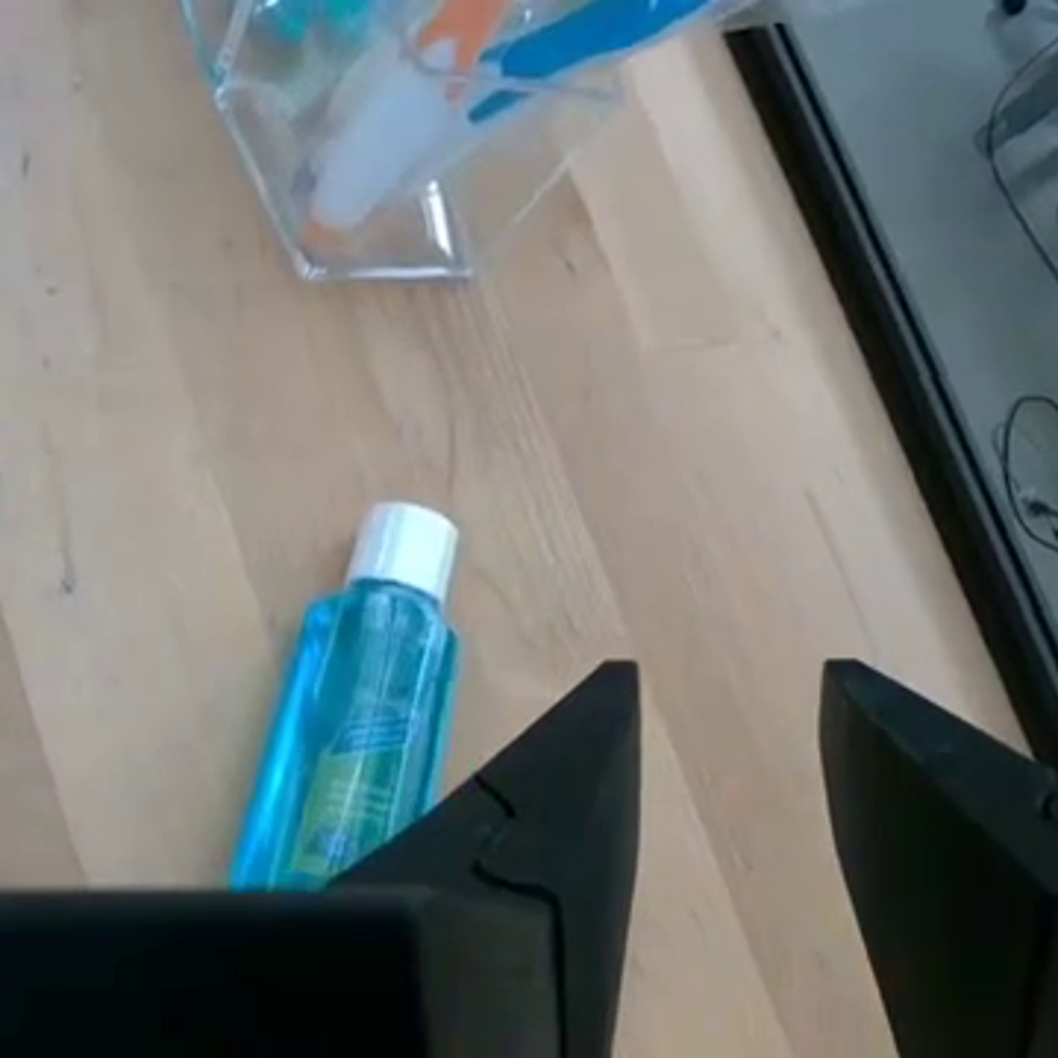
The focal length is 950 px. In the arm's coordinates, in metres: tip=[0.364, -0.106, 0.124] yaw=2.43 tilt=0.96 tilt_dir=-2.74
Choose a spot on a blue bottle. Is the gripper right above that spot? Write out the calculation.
Blue bottle: at (357, 736)
Where the gripper would land: (370, 843)
Error right in the picture ≈ -0.012 m
Error up in the picture ≈ 0.016 m
Picture right, in the arm's axes = (cos(yaw), sin(yaw)) = (cos(2.43), sin(2.43)) = (-0.757, 0.653)
Picture up, in the arm's axes = (-sin(yaw), cos(yaw)) = (-0.653, -0.757)
Move = error right · picture right + error up · picture up = -0.012 · (-0.757, 0.653) + 0.016 · (-0.653, -0.757) = (-0.001, -0.020) m
New position = tip + move = (0.364, -0.106) + (-0.001, -0.020) = (0.363, -0.126) m
Length of the move = √((-0.001)² + (-0.020)²) = 0.02002 m
Lined up (within 0.02 m)? 0.02002 ≥ 0.02, so no
